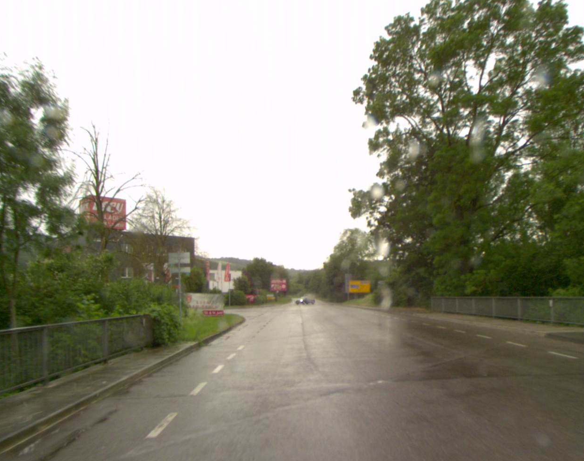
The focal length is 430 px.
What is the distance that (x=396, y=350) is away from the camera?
36.7 feet

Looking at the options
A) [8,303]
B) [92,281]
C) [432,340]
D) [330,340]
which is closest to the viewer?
[8,303]

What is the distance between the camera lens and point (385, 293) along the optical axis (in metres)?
45.9

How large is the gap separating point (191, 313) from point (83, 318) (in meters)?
14.4

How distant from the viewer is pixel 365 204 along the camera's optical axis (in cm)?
3196

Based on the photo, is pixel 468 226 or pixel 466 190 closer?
pixel 466 190

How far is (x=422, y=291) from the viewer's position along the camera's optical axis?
3528 centimetres

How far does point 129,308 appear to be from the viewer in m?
15.9

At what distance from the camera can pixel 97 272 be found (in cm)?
1570

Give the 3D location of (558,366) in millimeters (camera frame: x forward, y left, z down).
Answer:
(8144, -5511, 2769)

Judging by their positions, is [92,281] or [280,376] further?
[92,281]

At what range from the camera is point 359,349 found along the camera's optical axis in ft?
38.1

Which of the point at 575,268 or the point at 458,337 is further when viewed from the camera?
the point at 575,268

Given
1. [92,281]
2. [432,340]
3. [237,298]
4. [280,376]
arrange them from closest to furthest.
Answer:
[280,376] < [432,340] < [92,281] < [237,298]

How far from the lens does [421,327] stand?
1747cm

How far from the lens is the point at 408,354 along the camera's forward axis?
34.0 ft

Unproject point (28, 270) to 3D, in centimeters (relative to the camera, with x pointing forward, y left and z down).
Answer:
(1383, 817, 134)

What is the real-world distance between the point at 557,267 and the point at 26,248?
2681 cm

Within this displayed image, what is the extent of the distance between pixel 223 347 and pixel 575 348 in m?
10.3

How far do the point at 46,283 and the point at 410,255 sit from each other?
25.5 metres

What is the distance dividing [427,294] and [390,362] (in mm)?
26052

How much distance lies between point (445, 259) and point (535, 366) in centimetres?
1802

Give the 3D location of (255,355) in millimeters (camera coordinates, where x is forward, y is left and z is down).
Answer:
(11562, 965, 3501)
